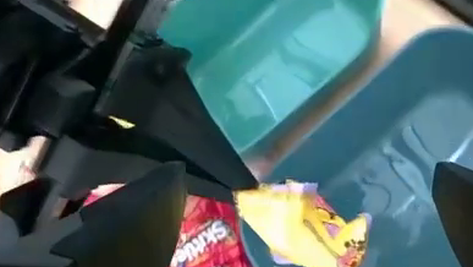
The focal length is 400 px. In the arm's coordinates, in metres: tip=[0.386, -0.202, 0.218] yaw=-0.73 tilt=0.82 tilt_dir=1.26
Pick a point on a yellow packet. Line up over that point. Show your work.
Yellow packet: pixel (313, 240)
Going straight down, the gripper lands at: (407, 229)
Offset right in the image ≈ -0.021 m
Offset up in the image ≈ -0.014 m
Image right, in the arm's axes = (cos(yaw), sin(yaw)) = (cos(-0.73), sin(-0.73)) = (0.745, -0.667)
Image up, in the arm's axes = (-sin(yaw), cos(yaw)) = (0.667, 0.745)
Move = offset right · image right + offset up · image up = -0.021 · (0.745, -0.667) + (-0.014) · (0.667, 0.745) = (-0.025, 0.004) m
Target = tip + move = (0.386, -0.202) + (-0.025, 0.004) = (0.361, -0.198) m
Distance to move = √((-0.025)² + 0.004²) = 0.025 m
Lined up to begin with (within 0.02 m)? 0.025 ≥ 0.02, so no
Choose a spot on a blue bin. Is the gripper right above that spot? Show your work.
Blue bin: pixel (440, 110)
Going straight down, the gripper lands at: (407, 229)
Offset right in the image ≈ 0.035 m
Offset up in the image ≈ 0.087 m
Image right, in the arm's axes = (cos(yaw), sin(yaw)) = (cos(-0.73), sin(-0.73)) = (0.745, -0.667)
Image up, in the arm's axes = (-sin(yaw), cos(yaw)) = (0.667, 0.745)
Move = offset right · image right + offset up · image up = 0.035 · (0.745, -0.667) + 0.087 · (0.667, 0.745) = (0.084, 0.041) m
Target = tip + move = (0.386, -0.202) + (0.084, 0.041) = (0.470, -0.161) m
Distance to move = √(0.084² + 0.041²) = 0.093 m
Lined up (within 0.02 m)? 0.093 ≥ 0.02, so no
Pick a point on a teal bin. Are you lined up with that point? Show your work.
Teal bin: pixel (278, 23)
Going straight down, the gripper lands at: (407, 229)
Offset right in the image ≈ -0.100 m
Offset up in the image ≈ 0.197 m
Image right, in the arm's axes = (cos(yaw), sin(yaw)) = (cos(-0.73), sin(-0.73)) = (0.745, -0.667)
Image up, in the arm's axes = (-sin(yaw), cos(yaw)) = (0.667, 0.745)
Move = offset right · image right + offset up · image up = -0.100 · (0.745, -0.667) + 0.197 · (0.667, 0.745) = (0.057, 0.213) m
Target = tip + move = (0.386, -0.202) + (0.057, 0.213) = (0.443, 0.011) m
Distance to move = √(0.057² + 0.213²) = 0.220 m
Lined up (within 0.02 m)? 0.220 ≥ 0.02, so no
